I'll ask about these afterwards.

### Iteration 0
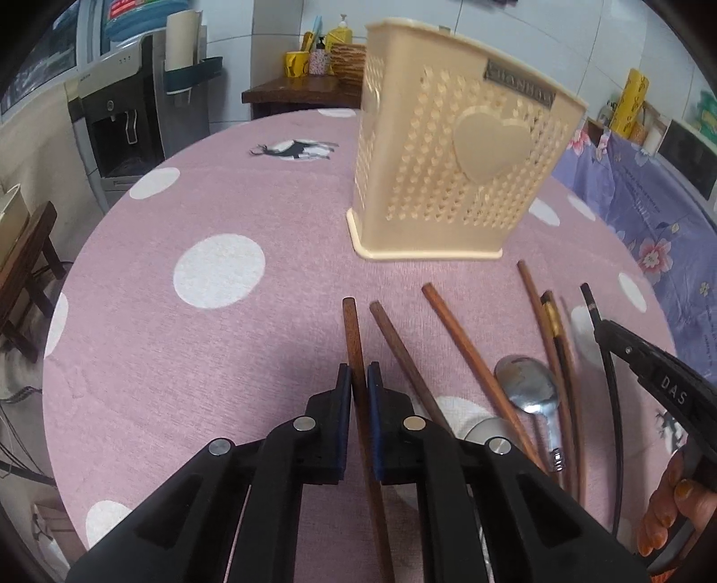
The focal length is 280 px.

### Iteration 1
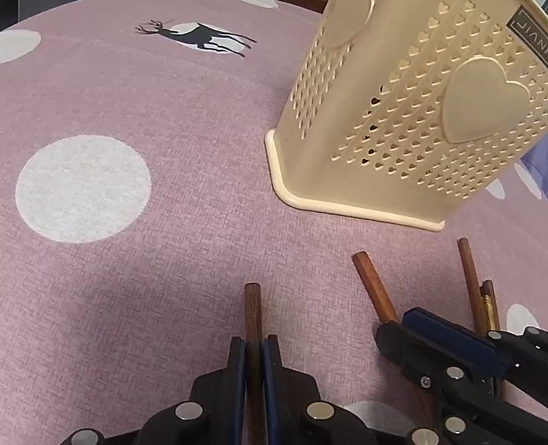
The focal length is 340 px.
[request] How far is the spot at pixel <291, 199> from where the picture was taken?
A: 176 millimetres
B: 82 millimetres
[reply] A
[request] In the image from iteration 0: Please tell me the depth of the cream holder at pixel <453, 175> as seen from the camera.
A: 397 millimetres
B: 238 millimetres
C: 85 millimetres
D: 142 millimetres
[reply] D
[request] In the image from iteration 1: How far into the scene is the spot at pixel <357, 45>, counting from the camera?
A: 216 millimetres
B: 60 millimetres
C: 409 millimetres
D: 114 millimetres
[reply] D
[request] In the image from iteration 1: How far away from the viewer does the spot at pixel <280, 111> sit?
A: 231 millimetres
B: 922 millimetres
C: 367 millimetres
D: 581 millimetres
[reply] A
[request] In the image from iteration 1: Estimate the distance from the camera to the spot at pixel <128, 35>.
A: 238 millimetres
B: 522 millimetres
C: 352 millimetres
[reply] A
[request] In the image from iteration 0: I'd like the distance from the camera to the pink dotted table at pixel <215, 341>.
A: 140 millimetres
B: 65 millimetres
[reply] A
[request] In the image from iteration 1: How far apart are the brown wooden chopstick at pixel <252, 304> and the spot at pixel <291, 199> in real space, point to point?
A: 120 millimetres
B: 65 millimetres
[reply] B
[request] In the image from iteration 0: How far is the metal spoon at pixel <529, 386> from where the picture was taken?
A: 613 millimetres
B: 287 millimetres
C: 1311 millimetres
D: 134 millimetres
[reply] D
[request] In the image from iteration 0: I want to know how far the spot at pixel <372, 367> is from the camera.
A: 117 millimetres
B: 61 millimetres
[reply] A
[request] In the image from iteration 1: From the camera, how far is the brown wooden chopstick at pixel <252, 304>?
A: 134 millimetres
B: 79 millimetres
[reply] A
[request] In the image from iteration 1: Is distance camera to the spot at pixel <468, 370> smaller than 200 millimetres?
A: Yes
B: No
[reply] A
